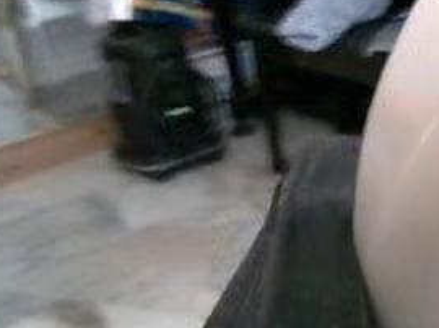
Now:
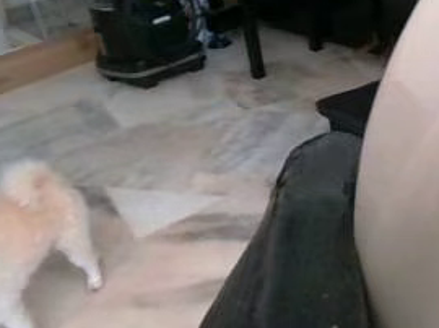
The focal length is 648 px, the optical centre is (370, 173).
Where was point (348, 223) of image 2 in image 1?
on the gripper
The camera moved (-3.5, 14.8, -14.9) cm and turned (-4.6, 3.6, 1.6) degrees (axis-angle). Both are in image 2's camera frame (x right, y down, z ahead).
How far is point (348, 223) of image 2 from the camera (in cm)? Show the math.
Match in image 1: it moves with the camera, so can't triangulate
Estimated depth ≈ 6.9 cm
